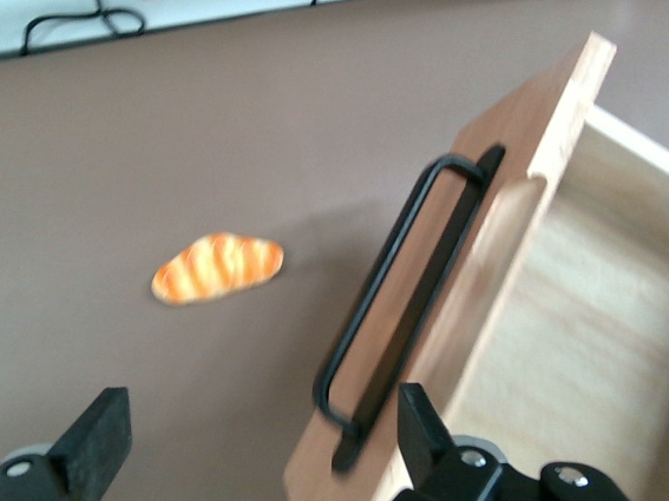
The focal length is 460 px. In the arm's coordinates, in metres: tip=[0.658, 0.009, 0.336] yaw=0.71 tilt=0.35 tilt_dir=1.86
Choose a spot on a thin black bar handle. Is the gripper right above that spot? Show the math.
Thin black bar handle: pixel (378, 272)
Going straight down, the gripper lands at: (237, 320)
Gap right in the picture: about 0.069 m
Gap up in the picture: about 0.038 m
Picture right, in the arm's axes = (cos(yaw), sin(yaw)) = (cos(0.71), sin(0.71)) = (0.758, 0.652)
Picture up, in the arm's axes = (-sin(yaw), cos(yaw)) = (-0.652, 0.758)
Move = gap right * picture right + gap up * picture up = 0.069 * (0.758, 0.652) + 0.038 * (-0.652, 0.758) = (0.028, 0.074) m
Target = tip + move = (0.658, 0.009) + (0.028, 0.074) = (0.686, 0.083) m
Length of the move = sqrt(0.028^2 + 0.074^2) = 0.079 m
Lined up (within 0.02 m)? 0.079 >= 0.02, so no
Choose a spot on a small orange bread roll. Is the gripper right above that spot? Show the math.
Small orange bread roll: pixel (217, 270)
Going straight down, the gripper lands at: (237, 320)
Gap right in the picture: about -0.022 m
Gap up in the picture: about 0.053 m
Picture right, in the arm's axes = (cos(yaw), sin(yaw)) = (cos(0.71), sin(0.71)) = (0.758, 0.652)
Picture up, in the arm's axes = (-sin(yaw), cos(yaw)) = (-0.652, 0.758)
Move = gap right * picture right + gap up * picture up = -0.022 * (0.758, 0.652) + 0.053 * (-0.652, 0.758) = (-0.051, 0.026) m
Target = tip + move = (0.658, 0.009) + (-0.051, 0.026) = (0.607, 0.035) m
Length of the move = sqrt((-0.051)^2 + 0.026^2) = 0.057 m
Lined up (within 0.02 m)? 0.057 >= 0.02, so no
